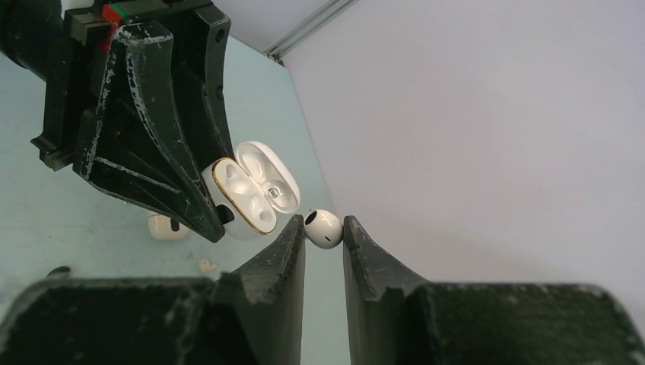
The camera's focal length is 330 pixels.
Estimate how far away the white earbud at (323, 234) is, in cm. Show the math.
Physical size ≈ 1.7 cm
Opposite edges: (323, 209), (323, 249)
Size in pixels = 249 − 209 = 40 px
Distance = focal length × physical size / size in pixels = 330 × 1.7 / 40 = 14.0 cm
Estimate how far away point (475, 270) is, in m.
0.662
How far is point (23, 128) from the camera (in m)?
0.346
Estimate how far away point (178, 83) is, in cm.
18.2
